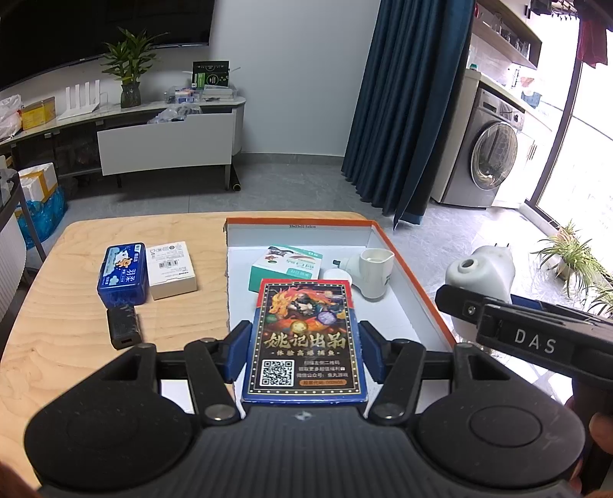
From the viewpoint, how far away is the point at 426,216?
1527mm

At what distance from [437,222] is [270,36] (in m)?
1.414

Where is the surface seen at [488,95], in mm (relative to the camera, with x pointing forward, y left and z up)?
(1212, -1084, 989)

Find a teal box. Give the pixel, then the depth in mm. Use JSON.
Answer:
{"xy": [285, 268], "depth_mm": 301}

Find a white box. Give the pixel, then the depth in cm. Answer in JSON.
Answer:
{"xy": [170, 264], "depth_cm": 33.1}

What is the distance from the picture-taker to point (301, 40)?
1.240 metres

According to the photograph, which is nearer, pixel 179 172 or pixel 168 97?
pixel 168 97

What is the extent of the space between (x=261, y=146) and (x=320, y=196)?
544mm

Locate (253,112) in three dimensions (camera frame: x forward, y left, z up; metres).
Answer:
(1.488, 0.302, 0.877)

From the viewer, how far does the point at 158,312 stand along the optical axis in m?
0.301

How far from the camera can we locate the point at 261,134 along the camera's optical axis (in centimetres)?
160.2

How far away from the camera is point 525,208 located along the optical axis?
2.033 metres

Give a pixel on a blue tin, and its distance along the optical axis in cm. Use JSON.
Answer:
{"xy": [122, 274], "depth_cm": 29.3}

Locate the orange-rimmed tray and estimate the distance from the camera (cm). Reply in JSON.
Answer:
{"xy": [413, 281], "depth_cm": 35.0}

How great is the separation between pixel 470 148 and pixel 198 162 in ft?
5.035

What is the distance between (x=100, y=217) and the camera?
1.062 meters

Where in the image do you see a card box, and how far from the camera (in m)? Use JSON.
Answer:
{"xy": [304, 341], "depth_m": 0.137}

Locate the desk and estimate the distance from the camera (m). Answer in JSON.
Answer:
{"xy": [68, 345], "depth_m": 0.233}

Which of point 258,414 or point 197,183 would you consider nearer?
point 258,414

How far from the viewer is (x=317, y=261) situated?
0.342m

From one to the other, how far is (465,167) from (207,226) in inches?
66.16

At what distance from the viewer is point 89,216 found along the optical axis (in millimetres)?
1051

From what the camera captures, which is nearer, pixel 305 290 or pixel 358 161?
pixel 305 290
